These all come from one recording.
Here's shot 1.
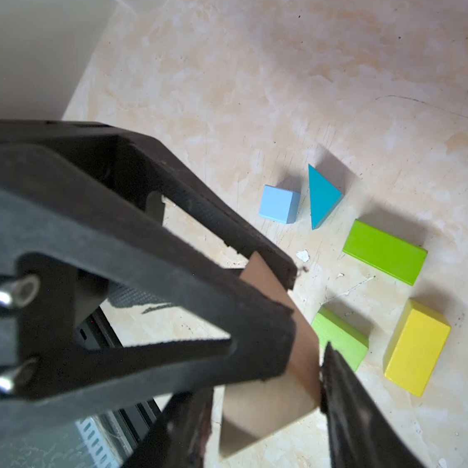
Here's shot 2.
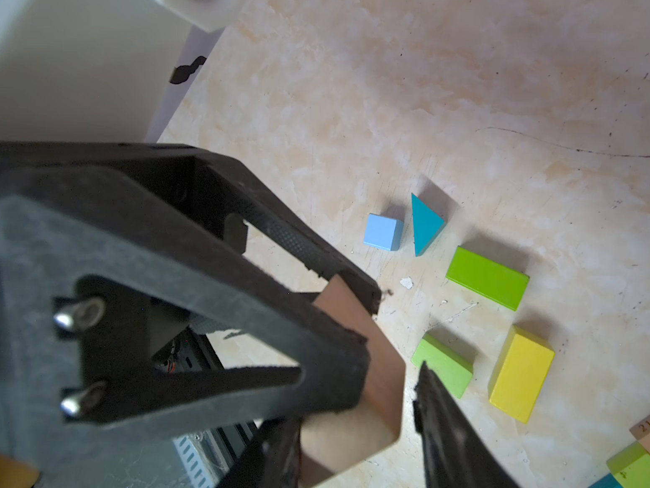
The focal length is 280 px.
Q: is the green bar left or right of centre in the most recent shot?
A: Right.
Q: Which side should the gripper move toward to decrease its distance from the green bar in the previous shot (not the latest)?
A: Right.
